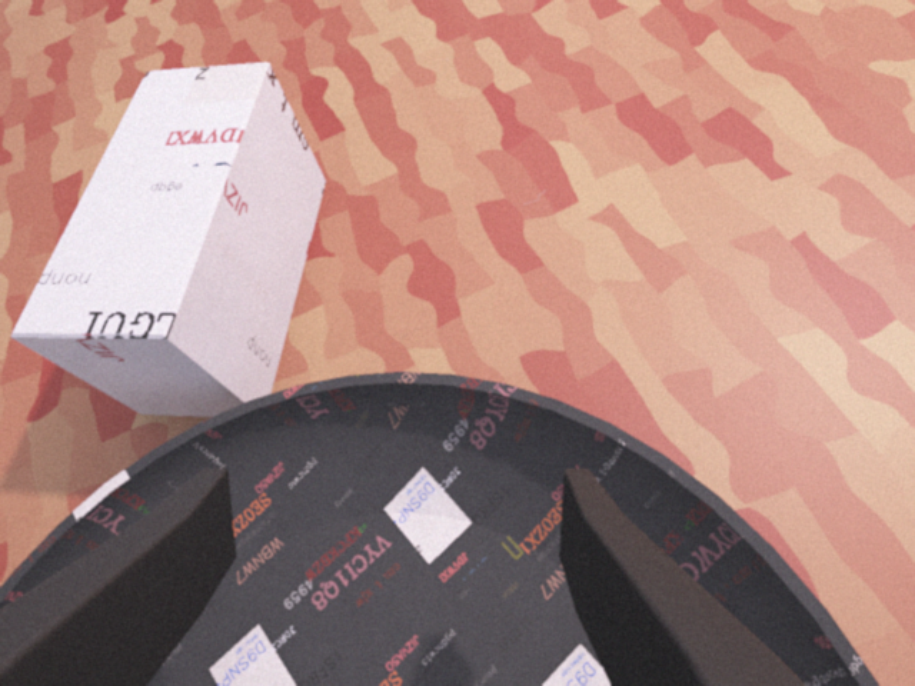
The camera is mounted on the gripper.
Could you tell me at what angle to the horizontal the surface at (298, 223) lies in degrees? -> 90
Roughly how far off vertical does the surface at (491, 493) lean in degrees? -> 70
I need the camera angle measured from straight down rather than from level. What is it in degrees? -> 30
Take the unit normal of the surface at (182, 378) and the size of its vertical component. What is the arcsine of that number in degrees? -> 0
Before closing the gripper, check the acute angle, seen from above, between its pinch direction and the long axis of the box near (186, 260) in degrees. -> 85
